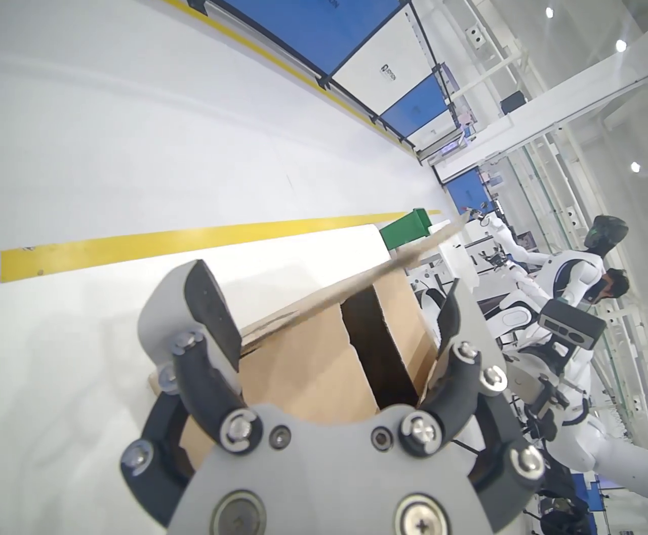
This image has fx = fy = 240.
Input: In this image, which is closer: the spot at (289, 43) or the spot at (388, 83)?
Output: the spot at (289, 43)
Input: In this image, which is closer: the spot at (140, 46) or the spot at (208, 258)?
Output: the spot at (208, 258)
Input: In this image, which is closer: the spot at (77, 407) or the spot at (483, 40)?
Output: the spot at (77, 407)
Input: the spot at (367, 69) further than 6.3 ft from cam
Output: yep
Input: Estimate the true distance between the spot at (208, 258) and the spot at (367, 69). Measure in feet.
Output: 10.6 ft
